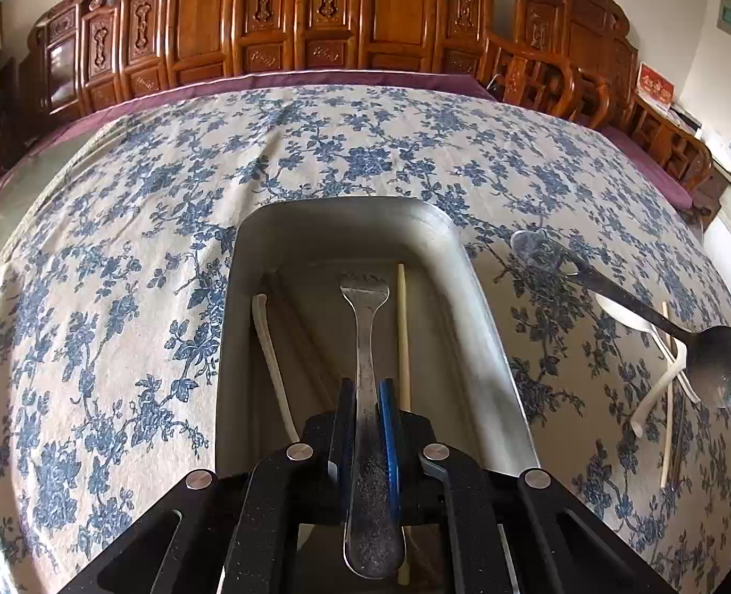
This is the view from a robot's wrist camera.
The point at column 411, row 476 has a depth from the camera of 7.5 cm.
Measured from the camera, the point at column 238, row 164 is 30.6 cm away.
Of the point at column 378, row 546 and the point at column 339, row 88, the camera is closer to the point at column 378, row 546.
